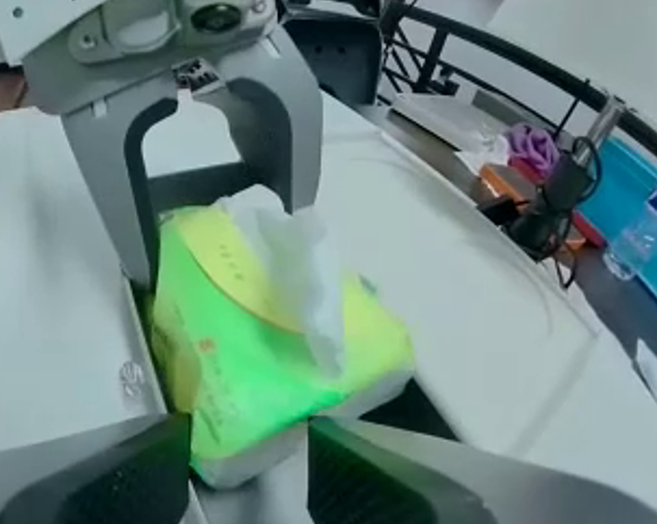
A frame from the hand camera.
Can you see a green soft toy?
nope
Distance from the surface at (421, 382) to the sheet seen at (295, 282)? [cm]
7.5
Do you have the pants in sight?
nope
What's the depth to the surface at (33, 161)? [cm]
25.7
